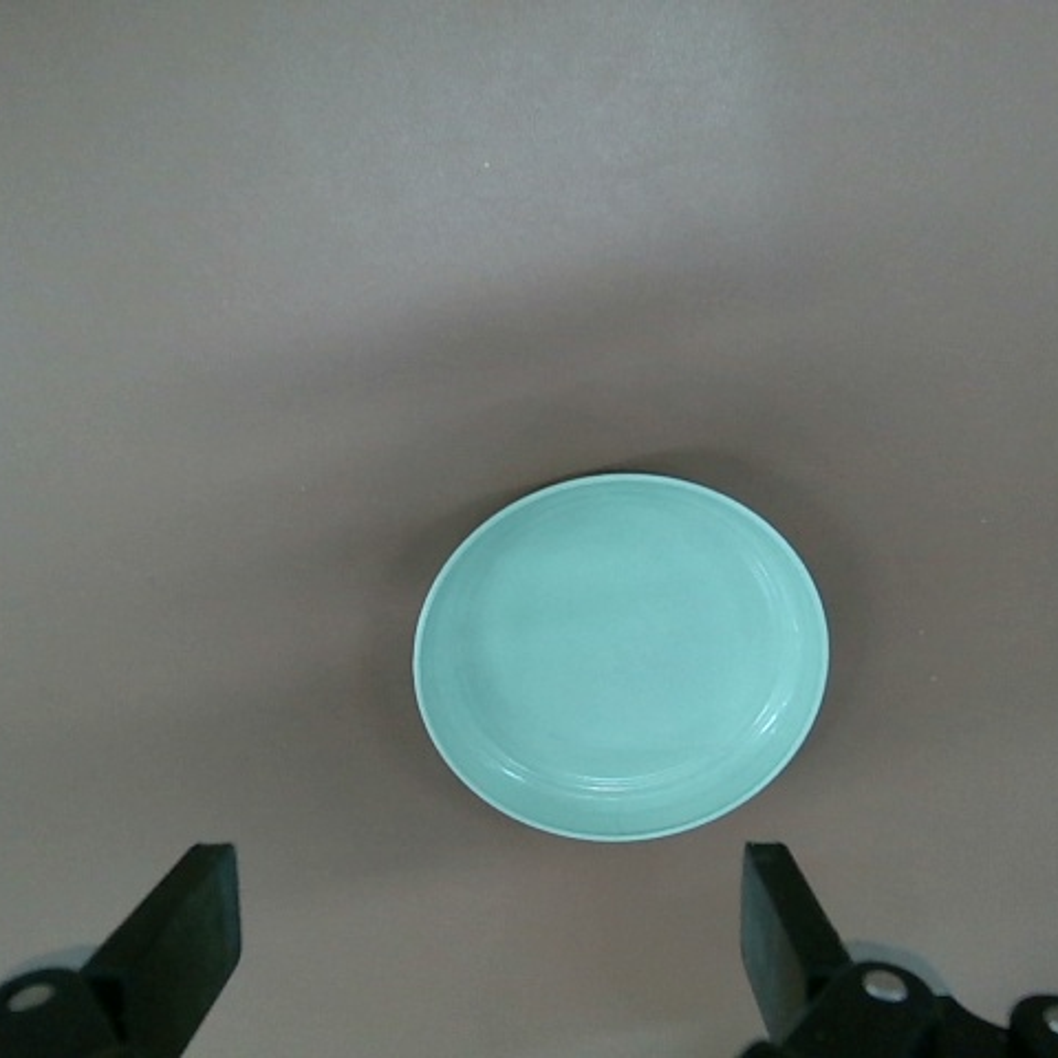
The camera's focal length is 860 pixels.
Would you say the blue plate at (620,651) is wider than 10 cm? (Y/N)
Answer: Y
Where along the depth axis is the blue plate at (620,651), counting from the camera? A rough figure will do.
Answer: Roughly 43 cm
